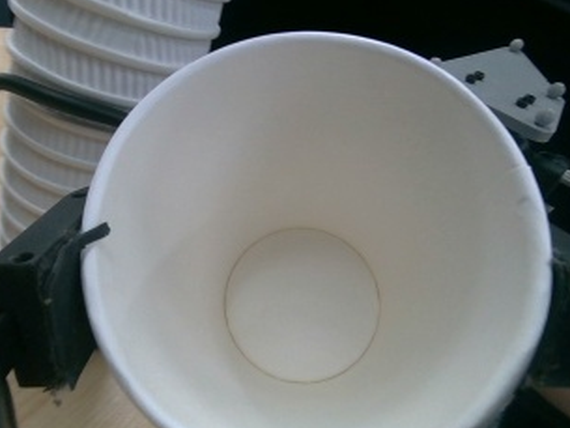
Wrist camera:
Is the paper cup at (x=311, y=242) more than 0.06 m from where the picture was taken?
Yes
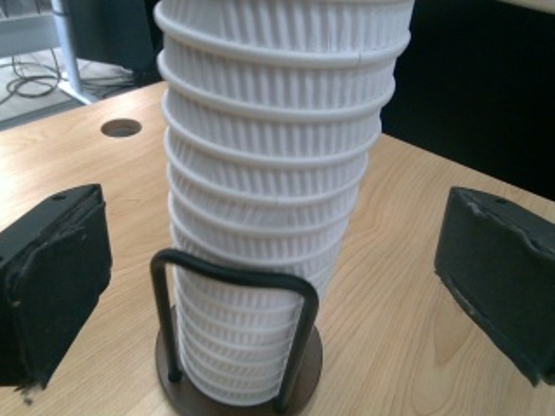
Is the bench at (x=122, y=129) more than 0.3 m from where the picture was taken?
Yes
